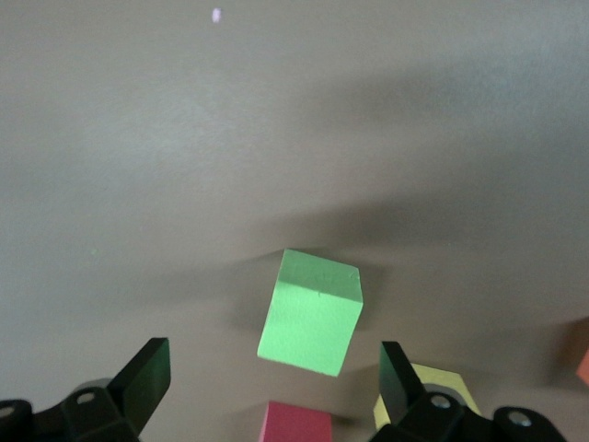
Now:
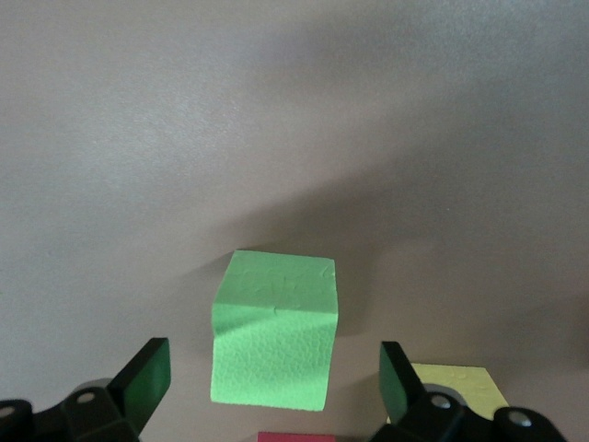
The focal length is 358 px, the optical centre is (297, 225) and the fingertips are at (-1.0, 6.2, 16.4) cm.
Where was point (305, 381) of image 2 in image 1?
[329, 349]
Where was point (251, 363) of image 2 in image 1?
[293, 330]
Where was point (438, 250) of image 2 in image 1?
[438, 273]
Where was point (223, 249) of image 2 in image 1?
[270, 246]
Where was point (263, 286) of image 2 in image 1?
[309, 277]
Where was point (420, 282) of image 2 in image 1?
[420, 296]
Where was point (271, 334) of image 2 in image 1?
[313, 311]
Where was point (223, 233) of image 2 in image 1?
[270, 233]
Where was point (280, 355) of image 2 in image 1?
[316, 328]
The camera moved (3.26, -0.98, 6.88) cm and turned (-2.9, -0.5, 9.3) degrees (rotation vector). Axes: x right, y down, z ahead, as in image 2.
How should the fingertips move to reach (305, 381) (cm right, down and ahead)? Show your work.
In image 1: (329, 349)
Lens distortion: small
Without the rotation = (329, 349) rotated by (2.9, 0.5, -9.3) degrees = (350, 322)
Shift in y = 322 - 381 = -59 px
Pixels from centre = 322 - 225 = 97 px
Depth = (focal length * move down - pixels from centre * move ahead) / shift = (358 * (-0.98) - 97 * 6.88) / (-59) = (-350.84 - 667.36) / (-59) = -1018.2 / (-59) = 17.3 cm
Right of the camera = (x - centre x) * depth / focal length = (305 - 297) * 17.3 / 358 = 0.4 cm
Down from the camera = (y - centre y) * depth / focal length = (381 - 225) * 17.3 / 358 = 7.5 cm
From the fingertips = (right, down, depth) - fingertips = (0.4, 7.5, 17.3) - (-1.0, 6.2, 16.4) = (1.4, 1.3, 0.9) cm
If I closed now, would that point be between the fingertips? maybe
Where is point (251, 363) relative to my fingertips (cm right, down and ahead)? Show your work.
In image 1: (293, 330)
Lens distortion: small
Without the rotation = (293, 330) rotated by (2.9, 0.5, -9.3) degrees = (311, 310)
Shift in x = 311 - 251 = 60 px
Pixels from centre = 311 - 297 = 14 px
Depth = (focal length * move right - pixels from centre * move ahead) / shift = (358 * 3.26 - 14 * 6.88) / 60 = (1167.08 - 96.32) / 60 = 1070.76 / 60 = 17.8 cm
Right of the camera = (x - centre x) * depth / focal length = (251 - 297) * 17.8 / 358 = -2.3 cm
Down from the camera = (y - centre y) * depth / focal length = (363 - 225) * 17.8 / 358 = 6.9 cm
From the fingertips = (right, down, depth) - fingertips = (-2.3, 6.9, 17.8) - (-1.0, 6.2, 16.4) = (-1.3, 0.7, 1.4) cm
If I closed now, would that point be between the fingertips? maybe
